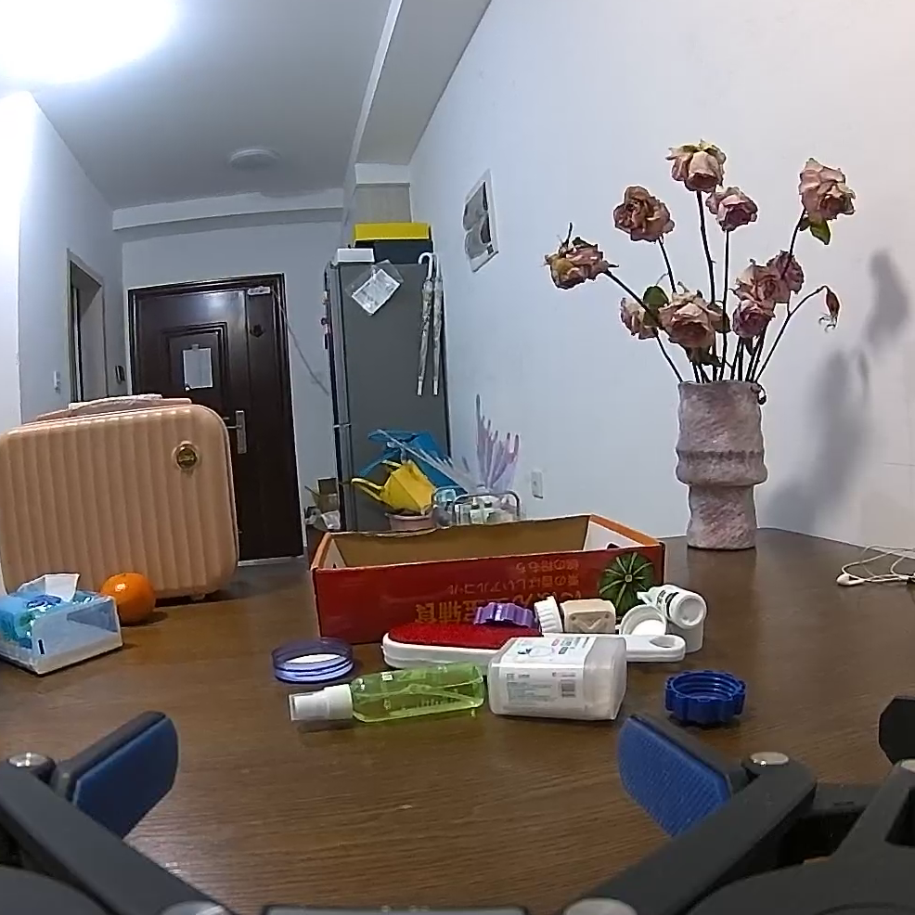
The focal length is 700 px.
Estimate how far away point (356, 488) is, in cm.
328.1
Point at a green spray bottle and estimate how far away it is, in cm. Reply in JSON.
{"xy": [405, 696], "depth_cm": 45.0}
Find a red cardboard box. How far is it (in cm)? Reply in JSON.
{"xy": [479, 573], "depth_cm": 62.0}
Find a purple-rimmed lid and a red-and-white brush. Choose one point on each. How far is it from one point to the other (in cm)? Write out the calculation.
Purple-rimmed lid: pixel (314, 659), depth ≈ 56.8 cm
Red-and-white brush: pixel (451, 640), depth ≈ 52.7 cm
Offset across the image ≈ 11.3 cm
Depth offset = 56.8 − 52.7 = 4.1 cm
Total distance = √(offset across the image² + depth offset²) = √(11.3² + 4.1²) = 12.0 cm
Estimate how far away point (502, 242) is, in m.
2.364
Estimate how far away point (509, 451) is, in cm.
258.0
